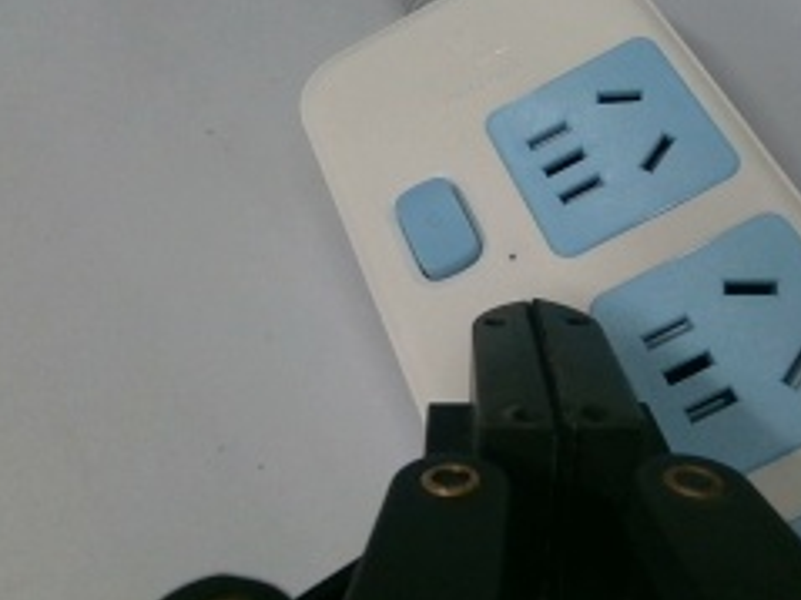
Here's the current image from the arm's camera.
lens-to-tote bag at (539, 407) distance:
Not in this picture
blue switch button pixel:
(440, 226)
